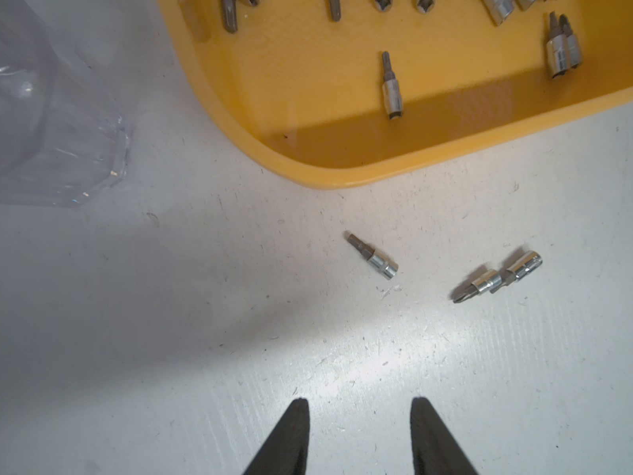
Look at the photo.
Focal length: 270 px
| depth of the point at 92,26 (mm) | 150 |
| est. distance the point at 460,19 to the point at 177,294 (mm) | 238 |
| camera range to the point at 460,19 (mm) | 171 |
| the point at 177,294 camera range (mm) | 155 |
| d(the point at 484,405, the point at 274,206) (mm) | 189 |
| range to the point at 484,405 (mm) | 172 |
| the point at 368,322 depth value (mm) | 165 |
